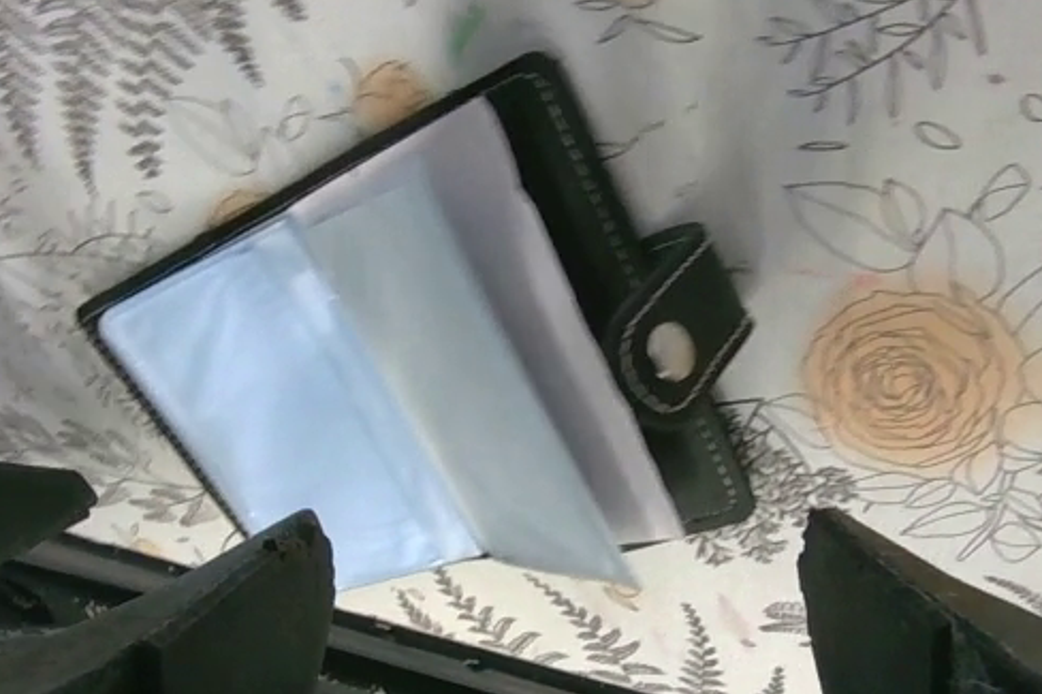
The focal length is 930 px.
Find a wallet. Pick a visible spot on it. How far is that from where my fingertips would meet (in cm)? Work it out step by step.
Where the fingertips would meet: at (565, 532), depth ≈ 14.9 cm
Wallet: at (419, 355), depth ≈ 20.2 cm
Forward = object depth - fingertip depth = 20.2 - 14.9 = 5.3 cm
Right of the fingertips ≈ -3.2 cm
Down from the fingertips ≈ -3.2 cm
Total distance = sqrt(forward^2 + right^2 + down^2) = sqrt(5.3^2 + (-3.2)^2 + (-3.2)^2) = 7.0 cm
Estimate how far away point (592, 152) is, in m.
0.175
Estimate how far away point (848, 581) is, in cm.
12.4
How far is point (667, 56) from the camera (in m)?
0.163
